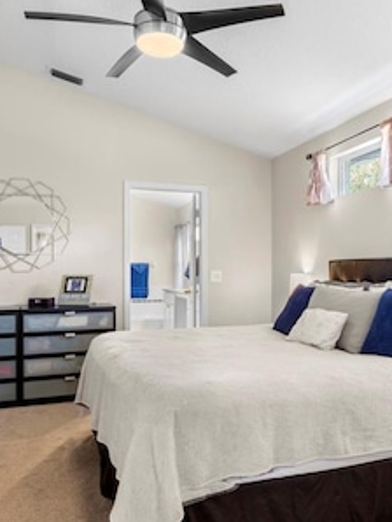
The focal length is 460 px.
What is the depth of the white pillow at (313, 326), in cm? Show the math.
Opposite edges: (296, 321), (341, 334)
True size ≈ 28.7 cm
Size in pixels = √((341 − 296)² + (334 − 321)²) = 47 px
Distance = focal length × true size ÷ size in pixels = 460 × 28.7 ÷ 47 = 280.9 cm
